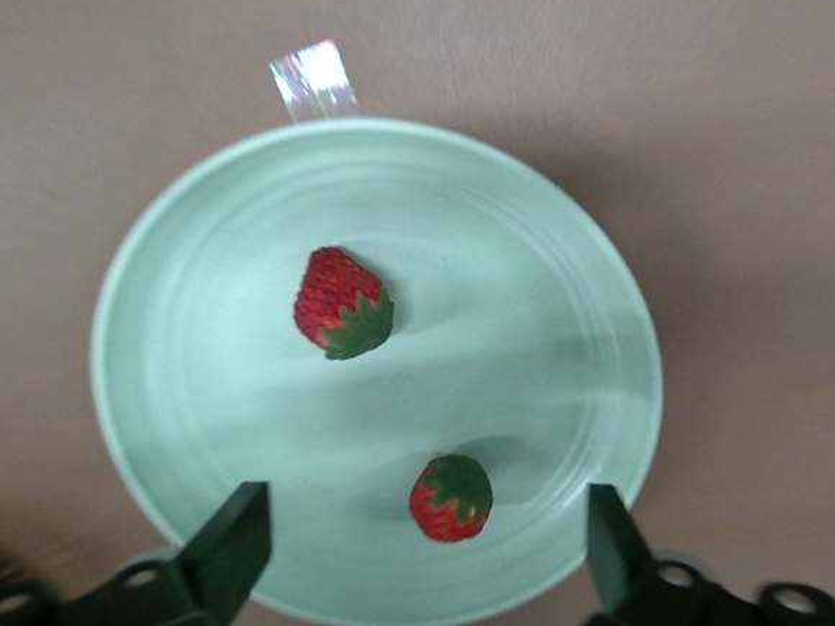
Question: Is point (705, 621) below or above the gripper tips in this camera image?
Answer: below

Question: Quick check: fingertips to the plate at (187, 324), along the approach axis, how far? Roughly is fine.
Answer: 4 centimetres

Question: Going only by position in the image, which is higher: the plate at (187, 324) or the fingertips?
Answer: the plate at (187, 324)

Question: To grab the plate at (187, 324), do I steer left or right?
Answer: left

